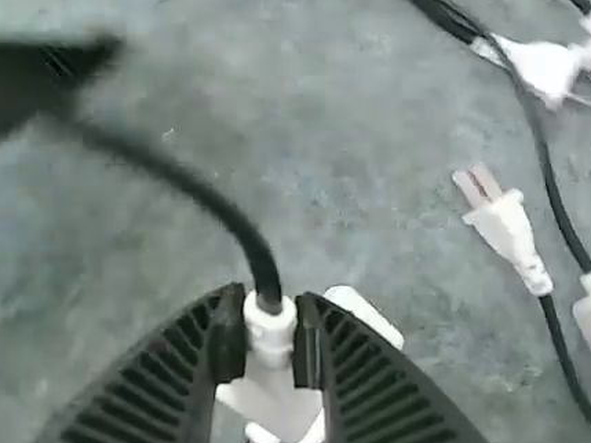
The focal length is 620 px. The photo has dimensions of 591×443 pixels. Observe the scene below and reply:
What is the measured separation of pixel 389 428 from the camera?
0.09m

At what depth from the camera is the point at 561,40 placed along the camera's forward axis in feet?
0.82

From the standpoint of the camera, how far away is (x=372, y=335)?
11.6cm

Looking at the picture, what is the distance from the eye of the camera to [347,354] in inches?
4.47

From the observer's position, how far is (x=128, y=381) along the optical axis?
10.0cm

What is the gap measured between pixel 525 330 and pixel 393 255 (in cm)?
5.6

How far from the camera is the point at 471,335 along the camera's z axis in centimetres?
22.8

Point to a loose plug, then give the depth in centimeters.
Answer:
(499,222), 22.0 centimeters

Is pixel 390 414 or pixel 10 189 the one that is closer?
pixel 390 414

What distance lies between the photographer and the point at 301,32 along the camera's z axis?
0.24 meters

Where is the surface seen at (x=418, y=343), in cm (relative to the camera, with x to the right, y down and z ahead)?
(4.4, 4.4, 22.5)

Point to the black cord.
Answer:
(204, 191)

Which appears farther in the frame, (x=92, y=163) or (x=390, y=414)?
(x=92, y=163)

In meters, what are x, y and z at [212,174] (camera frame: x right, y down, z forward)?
(-0.030, -0.017, 0.226)

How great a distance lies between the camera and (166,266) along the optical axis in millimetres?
219

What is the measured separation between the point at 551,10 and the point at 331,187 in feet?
0.39

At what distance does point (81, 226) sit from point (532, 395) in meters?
0.17

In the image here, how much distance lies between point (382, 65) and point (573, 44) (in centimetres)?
7.9
